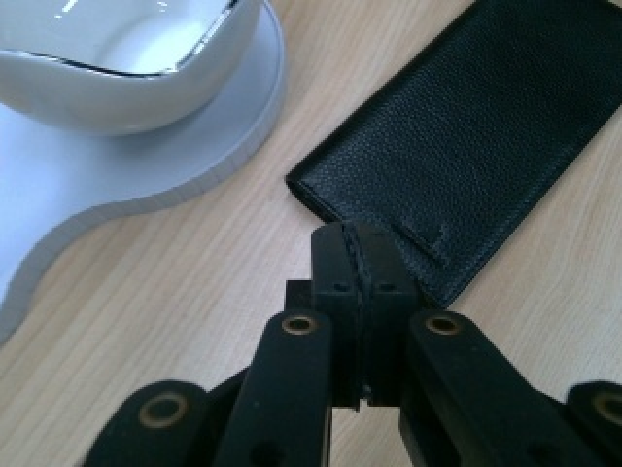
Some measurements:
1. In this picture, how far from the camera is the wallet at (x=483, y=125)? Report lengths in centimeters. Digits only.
20.5
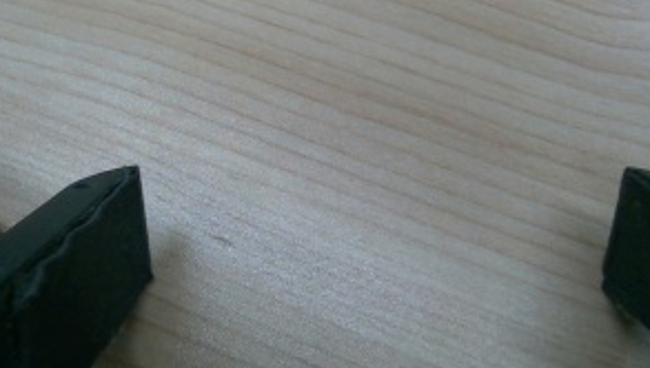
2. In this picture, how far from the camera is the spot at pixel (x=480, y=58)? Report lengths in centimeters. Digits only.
11.7
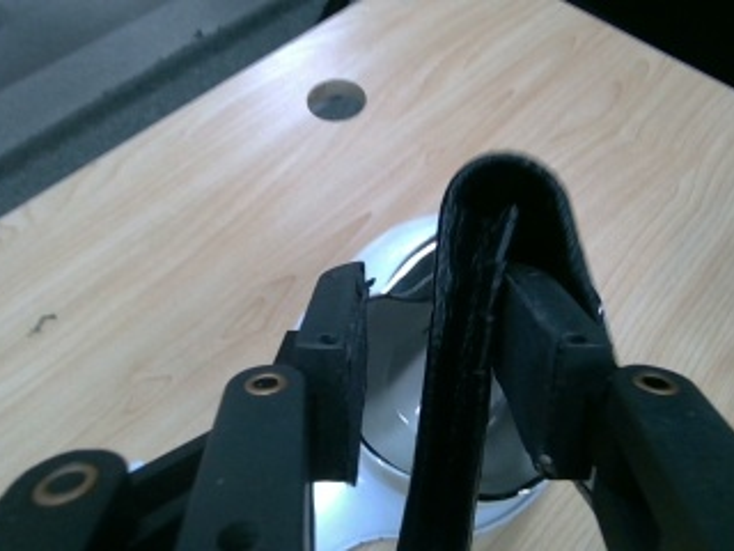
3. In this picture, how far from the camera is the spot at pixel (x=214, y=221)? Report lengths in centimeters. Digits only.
35.9
